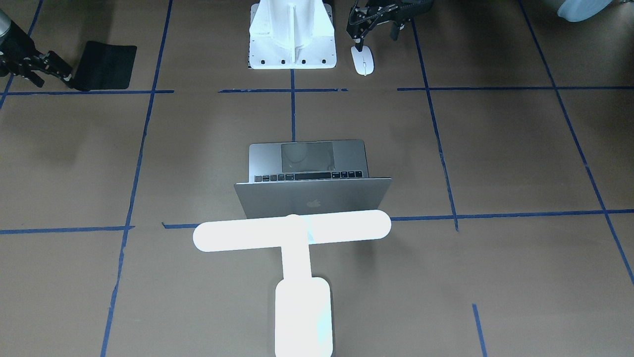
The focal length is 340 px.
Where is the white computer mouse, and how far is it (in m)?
(363, 62), 1.015 m
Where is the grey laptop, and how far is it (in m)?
(292, 177), 0.871 m
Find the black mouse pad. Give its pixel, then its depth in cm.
(102, 66), 100.2 cm
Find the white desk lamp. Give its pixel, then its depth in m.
(303, 319), 0.427 m
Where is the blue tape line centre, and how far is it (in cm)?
(293, 111), 96.5 cm
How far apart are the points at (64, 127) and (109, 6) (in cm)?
45.4
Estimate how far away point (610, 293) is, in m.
0.802
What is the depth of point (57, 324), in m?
0.724
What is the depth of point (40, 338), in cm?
70.9
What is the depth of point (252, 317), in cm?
74.7
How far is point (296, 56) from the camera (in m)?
1.021
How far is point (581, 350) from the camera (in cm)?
75.0
